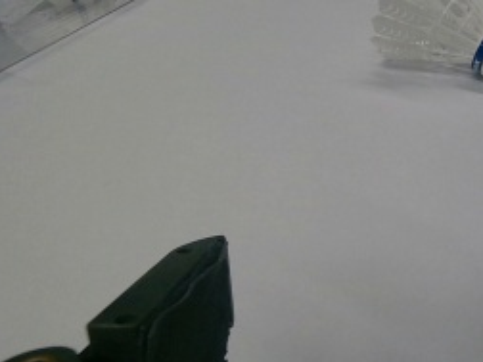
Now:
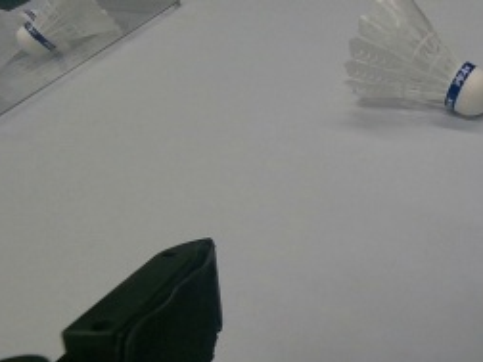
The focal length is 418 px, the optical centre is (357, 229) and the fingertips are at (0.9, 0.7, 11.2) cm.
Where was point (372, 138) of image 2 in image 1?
[395, 98]
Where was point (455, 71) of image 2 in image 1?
out of view
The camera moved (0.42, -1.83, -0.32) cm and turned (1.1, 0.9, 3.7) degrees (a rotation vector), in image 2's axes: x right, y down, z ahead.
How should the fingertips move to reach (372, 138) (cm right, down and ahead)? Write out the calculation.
In image 1: (395, 98)
Lens distortion: small
With the camera's turn undone = (395, 98) rotated by (-1.1, -0.9, -3.7) degrees = (380, 105)
Parallax in y = 105 − 138 = -33 px
Pixels from centre = 105 − 229 = -124 px
Depth = (focal length × move down − pixels from centre × move ahead) / parallax = (418 × (-1.83) − (-124) × (-0.32)) / (-33) = (-764.94 − 39.68) / (-33) = -804.62 / (-33) = 24.4 cm
Right of the camera = (x − centre x) × depth / focal length = (372 − 357) × 24.4 / 418 = 0.9 cm
Down from the camera = (y − centre y) × depth / focal length = (138 − 229) × 24.4 / 418 = -5.3 cm
Offset = (right, down, depth) − fingertips = (0.9, -5.3, 24.4) − (0.9, 0.7, 11.2) = (0.0, -6.0, 13.2) cm
If I closed now, would that point be between the fingertips? no
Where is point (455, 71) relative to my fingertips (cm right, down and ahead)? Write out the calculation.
In image 1: out of view, so can't triangulate
Depth ≈ 22.4 cm
Right of the camera = (x − centre x) × depth / focal length = (455 − 357) × 22.4 / 418 = 5.3 cm
Down from the camera = (y − centre y) × depth / focal length = (71 − 229) × 22.4 / 418 = -8.5 cm
Offset = (right, down, depth) − fingertips = (5.3, -8.5, 22.4) − (0.9, 0.7, 11.2) = (4.4, -9.2, 11.2) cm
If I closed now, would that point be between the fingertips? no
